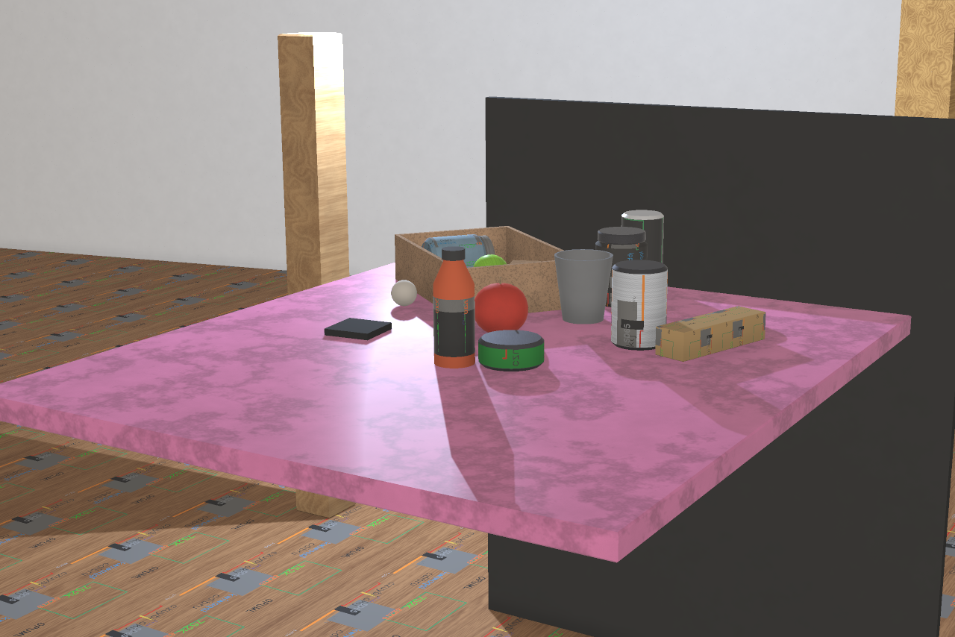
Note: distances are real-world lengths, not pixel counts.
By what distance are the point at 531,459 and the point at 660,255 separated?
2.682 feet

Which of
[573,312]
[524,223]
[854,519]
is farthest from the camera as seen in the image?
[524,223]

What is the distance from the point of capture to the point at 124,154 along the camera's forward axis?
6424mm

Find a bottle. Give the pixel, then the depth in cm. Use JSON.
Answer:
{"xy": [453, 312], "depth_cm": 182.7}

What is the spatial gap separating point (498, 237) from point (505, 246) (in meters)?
0.021

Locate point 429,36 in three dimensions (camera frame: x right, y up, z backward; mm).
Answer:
(-193, 1130, -5763)

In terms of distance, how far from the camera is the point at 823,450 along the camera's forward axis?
2.502 meters

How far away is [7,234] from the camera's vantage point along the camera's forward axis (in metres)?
6.766

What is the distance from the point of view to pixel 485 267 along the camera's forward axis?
82.39 inches

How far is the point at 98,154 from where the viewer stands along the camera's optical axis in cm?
647.6

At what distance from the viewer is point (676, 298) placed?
2217mm

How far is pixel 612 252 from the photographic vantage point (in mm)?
2138

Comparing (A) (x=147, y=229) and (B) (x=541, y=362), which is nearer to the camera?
(B) (x=541, y=362)

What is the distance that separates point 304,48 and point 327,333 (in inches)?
53.05

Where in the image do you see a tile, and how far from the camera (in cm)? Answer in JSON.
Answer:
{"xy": [358, 329], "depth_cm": 200.7}

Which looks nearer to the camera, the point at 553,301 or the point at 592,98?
the point at 553,301

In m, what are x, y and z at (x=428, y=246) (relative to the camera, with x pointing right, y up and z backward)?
(-0.077, 0.114, -2.275)

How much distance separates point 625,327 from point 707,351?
11.3 cm

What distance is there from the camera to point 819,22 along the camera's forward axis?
17.053 feet
